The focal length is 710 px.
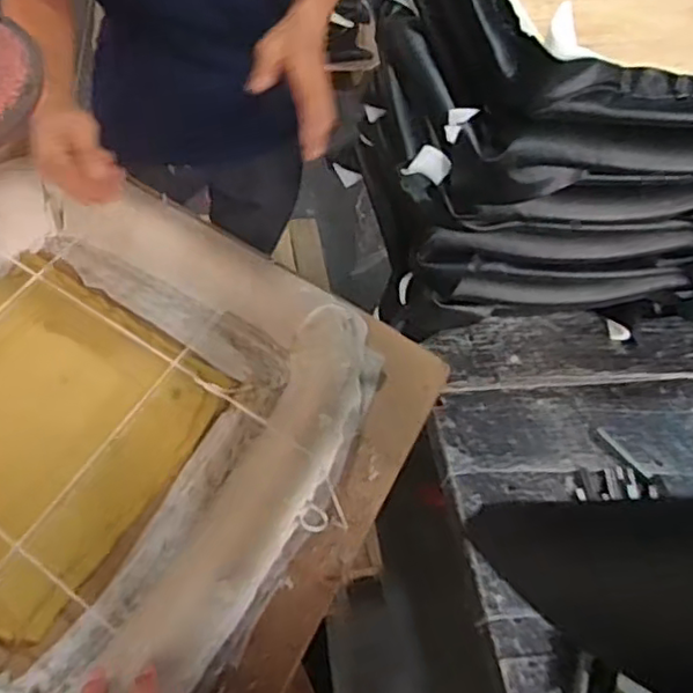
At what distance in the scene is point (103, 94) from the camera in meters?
0.97

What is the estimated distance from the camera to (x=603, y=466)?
1.14 meters

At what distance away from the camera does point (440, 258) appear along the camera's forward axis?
41.60 inches

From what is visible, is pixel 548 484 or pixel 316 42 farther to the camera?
pixel 548 484

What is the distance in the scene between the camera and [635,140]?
84.1 cm

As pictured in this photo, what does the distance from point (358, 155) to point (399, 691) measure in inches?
42.79

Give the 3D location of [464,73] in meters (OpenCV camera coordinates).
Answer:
(0.160, -0.382, 0.936)

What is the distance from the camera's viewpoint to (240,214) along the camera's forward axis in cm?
123.2

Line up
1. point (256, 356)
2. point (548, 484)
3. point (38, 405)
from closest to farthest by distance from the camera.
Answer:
1. point (38, 405)
2. point (256, 356)
3. point (548, 484)

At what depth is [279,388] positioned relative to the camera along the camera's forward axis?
0.78 m

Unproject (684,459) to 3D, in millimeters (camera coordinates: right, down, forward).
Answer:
(497, 149, 1172)

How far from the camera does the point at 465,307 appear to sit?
111.9 cm

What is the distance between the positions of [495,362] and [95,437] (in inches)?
27.80

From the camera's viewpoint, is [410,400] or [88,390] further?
[410,400]

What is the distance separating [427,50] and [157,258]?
1.810 ft

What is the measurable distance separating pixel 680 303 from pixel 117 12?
98.2 cm

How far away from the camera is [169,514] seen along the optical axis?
27.85 inches

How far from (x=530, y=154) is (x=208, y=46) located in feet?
1.47

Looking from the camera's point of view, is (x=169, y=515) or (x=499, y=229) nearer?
(x=169, y=515)

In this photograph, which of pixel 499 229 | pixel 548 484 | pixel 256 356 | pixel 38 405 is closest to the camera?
pixel 38 405

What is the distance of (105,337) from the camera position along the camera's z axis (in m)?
0.73

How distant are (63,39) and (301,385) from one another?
509 millimetres

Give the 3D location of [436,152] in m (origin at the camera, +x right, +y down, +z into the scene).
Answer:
(0.119, -0.270, 0.937)
